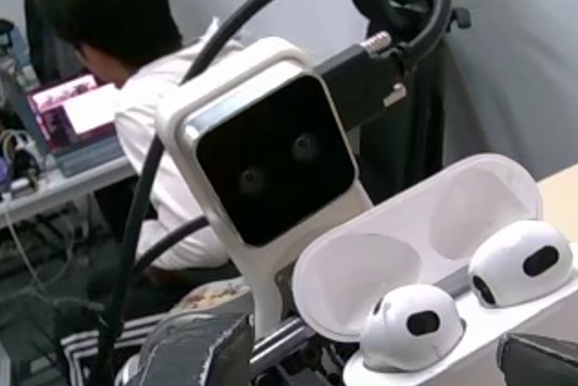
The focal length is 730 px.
(1) What's the actual width across the earbud located at (523, 263)? (Unit: cm)
Solution: about 2.1 cm
(2) What's the camera's distance to the earbud located at (523, 263)? (Unit: cm)
Solution: about 14.0 cm
